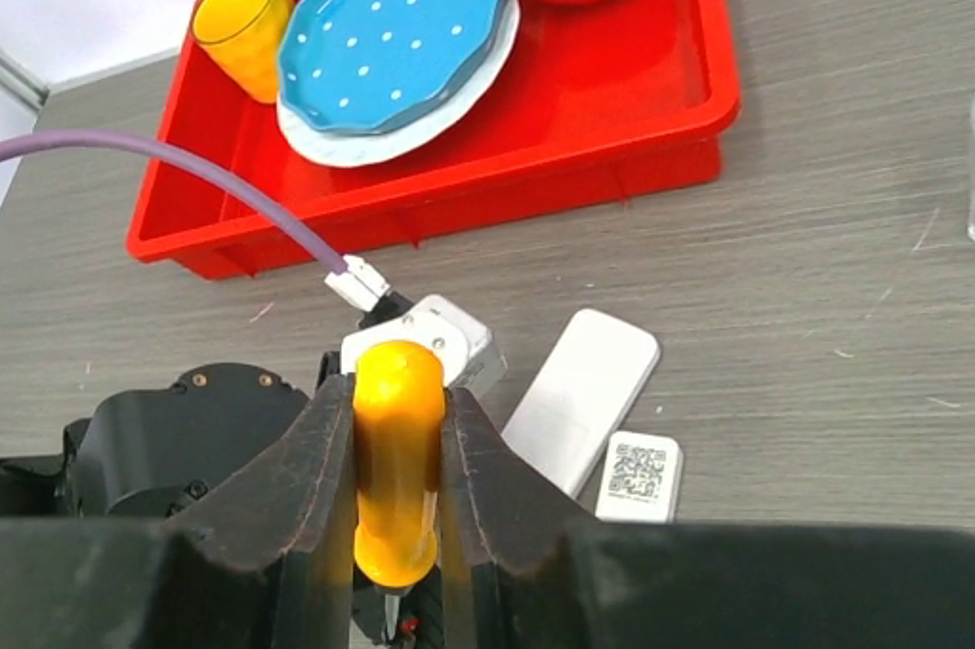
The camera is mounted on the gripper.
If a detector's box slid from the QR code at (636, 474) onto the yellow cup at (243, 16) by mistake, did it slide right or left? left
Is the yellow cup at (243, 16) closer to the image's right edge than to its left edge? no
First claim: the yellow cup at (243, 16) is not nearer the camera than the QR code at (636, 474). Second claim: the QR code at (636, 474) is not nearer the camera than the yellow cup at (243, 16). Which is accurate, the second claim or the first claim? the first claim
